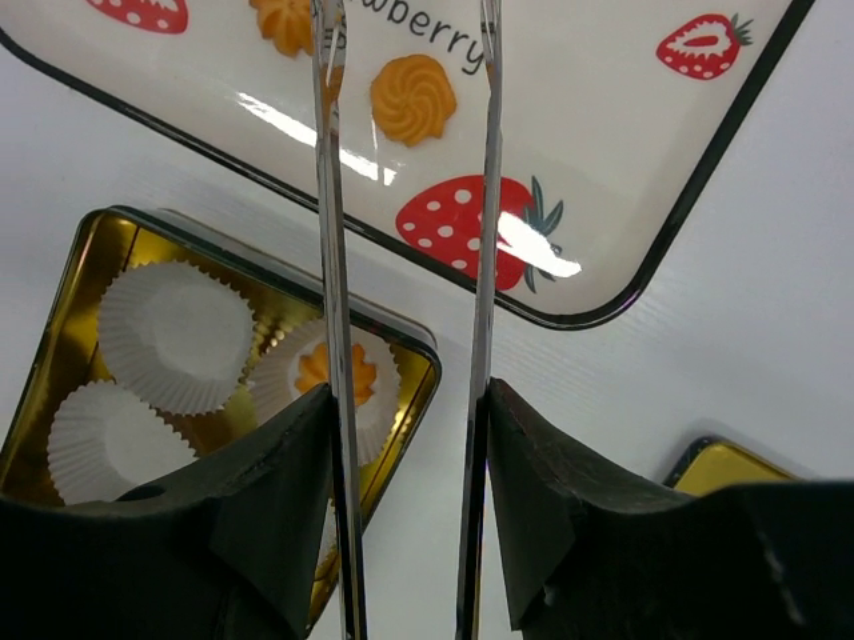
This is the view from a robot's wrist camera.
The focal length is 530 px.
If this image were split down the middle into two tiles, which tile would hold the part of the strawberry tray at [630, 96], right or left?
a) right b) left
Answer: a
Which way should the white paper cup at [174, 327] be pushed to move it toward the middle of the photo, right or left?
a) left b) right
Answer: b
From the viewpoint of someone looking back toward the camera, is the white paper cup on their right or left?
a) left b) right
Answer: b
